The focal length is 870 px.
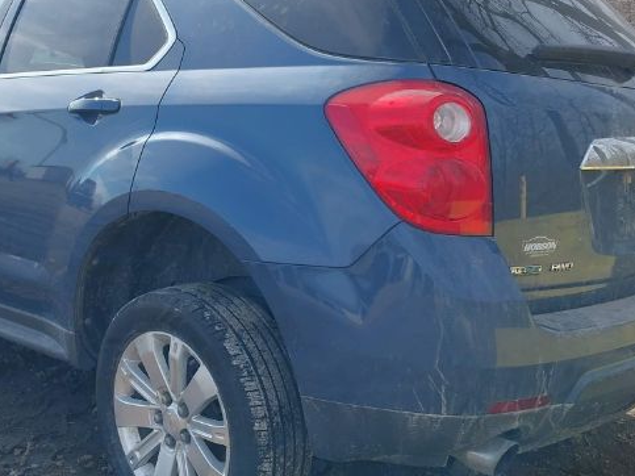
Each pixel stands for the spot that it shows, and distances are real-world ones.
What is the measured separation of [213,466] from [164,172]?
2.78 ft

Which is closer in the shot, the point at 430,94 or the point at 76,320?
the point at 430,94

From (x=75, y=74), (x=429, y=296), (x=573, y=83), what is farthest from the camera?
(x=75, y=74)

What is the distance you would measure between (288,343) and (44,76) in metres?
1.48

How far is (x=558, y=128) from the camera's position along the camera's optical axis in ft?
7.77

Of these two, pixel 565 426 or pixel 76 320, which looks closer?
pixel 565 426

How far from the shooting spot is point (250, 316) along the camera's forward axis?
2.40 m

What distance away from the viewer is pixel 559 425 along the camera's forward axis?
2.33 m

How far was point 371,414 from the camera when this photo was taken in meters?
2.22

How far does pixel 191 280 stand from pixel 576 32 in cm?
144

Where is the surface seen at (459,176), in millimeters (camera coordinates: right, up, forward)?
(347, 151, 2172)

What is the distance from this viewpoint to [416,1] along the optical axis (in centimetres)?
235

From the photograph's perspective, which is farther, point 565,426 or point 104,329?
point 104,329

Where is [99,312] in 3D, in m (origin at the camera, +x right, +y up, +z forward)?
(-0.75, -0.25, 2.95)

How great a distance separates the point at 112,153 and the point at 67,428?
4.00ft

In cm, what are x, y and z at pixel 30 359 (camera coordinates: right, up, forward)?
(-132, -56, 393)

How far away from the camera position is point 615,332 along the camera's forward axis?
2386 millimetres

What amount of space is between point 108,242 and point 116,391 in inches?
18.7

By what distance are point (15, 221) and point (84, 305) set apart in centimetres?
44

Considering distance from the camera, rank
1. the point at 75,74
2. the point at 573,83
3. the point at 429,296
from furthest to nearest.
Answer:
the point at 75,74 → the point at 573,83 → the point at 429,296

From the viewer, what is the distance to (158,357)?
8.42 feet

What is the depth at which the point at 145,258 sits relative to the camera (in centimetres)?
292

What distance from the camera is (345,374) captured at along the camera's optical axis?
2.21 metres
